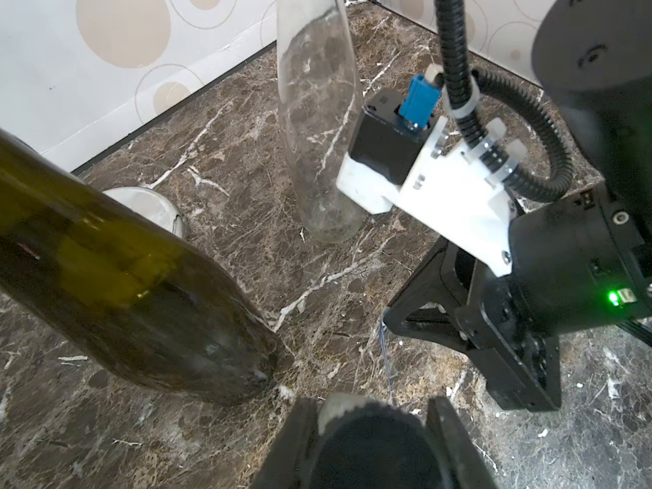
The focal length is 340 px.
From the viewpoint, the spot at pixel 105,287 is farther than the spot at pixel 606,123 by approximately 6.9 centimeters.
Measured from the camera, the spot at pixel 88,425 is 33.4 centimeters away.
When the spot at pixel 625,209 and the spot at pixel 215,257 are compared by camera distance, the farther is the spot at pixel 215,257.
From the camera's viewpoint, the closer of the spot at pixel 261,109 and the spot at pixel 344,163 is the spot at pixel 344,163.
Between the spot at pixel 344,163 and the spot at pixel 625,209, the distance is 11.7 centimeters.
